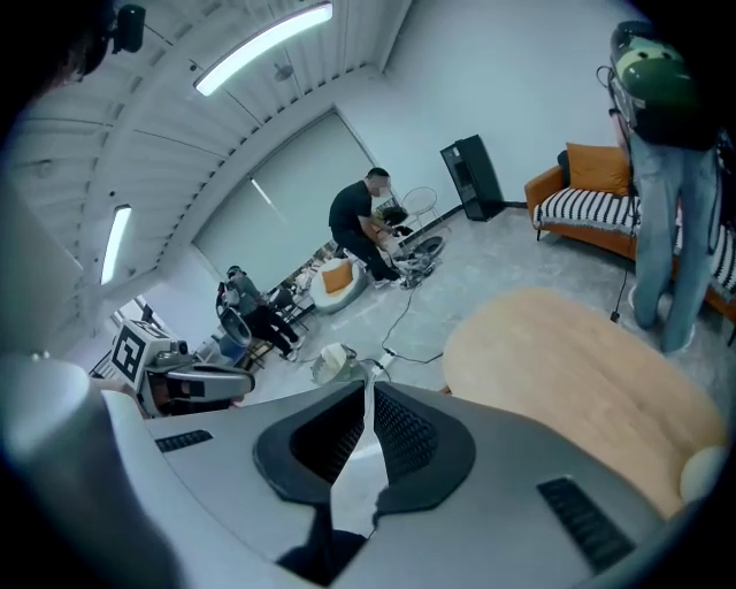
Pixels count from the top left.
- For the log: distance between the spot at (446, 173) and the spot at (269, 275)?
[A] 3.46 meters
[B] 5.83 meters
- A
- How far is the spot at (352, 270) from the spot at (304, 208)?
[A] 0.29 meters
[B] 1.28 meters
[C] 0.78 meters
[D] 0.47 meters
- B
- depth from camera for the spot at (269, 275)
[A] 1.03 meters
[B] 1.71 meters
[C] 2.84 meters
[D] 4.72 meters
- C
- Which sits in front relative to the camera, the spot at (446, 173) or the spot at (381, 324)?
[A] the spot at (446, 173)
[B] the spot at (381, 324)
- B
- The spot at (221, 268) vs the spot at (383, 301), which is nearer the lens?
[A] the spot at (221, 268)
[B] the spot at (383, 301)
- B
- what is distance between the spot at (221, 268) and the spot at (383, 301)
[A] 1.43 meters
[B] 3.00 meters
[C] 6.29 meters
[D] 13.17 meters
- B
